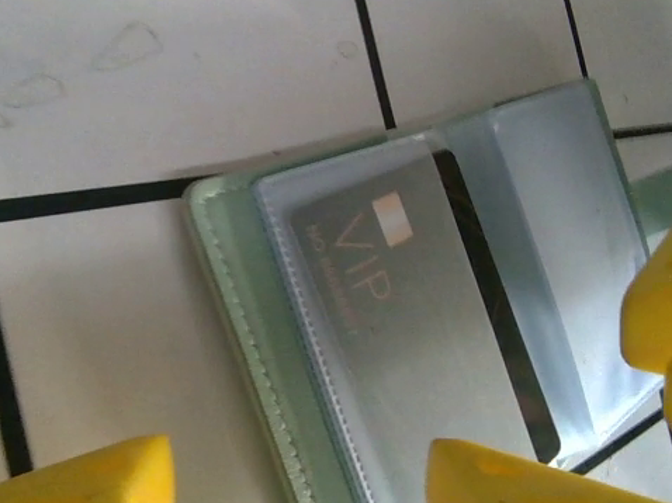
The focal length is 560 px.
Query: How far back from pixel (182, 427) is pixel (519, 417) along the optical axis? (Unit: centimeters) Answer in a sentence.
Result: Depth-wise, pixel (519, 417) exceeds pixel (182, 427) by 4.0 cm.
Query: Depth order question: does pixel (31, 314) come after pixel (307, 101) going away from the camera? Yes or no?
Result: No.
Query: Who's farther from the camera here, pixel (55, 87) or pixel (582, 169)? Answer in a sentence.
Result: Ranking pixel (55, 87) and pixel (582, 169) by depth, the farther comes out as pixel (582, 169).
